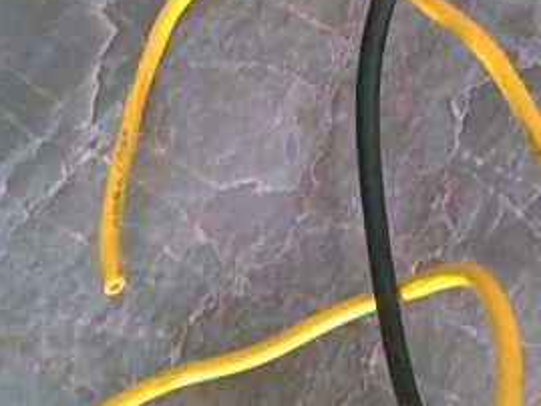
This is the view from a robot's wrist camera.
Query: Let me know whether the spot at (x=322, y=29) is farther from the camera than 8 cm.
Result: yes
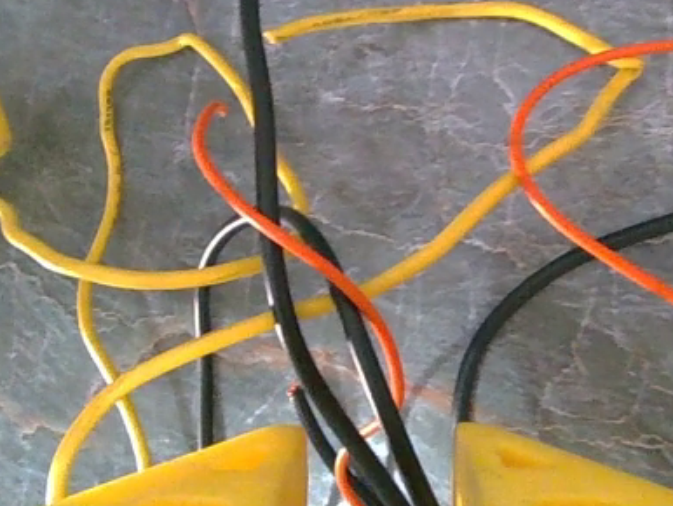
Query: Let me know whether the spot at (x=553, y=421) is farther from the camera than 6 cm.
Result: yes
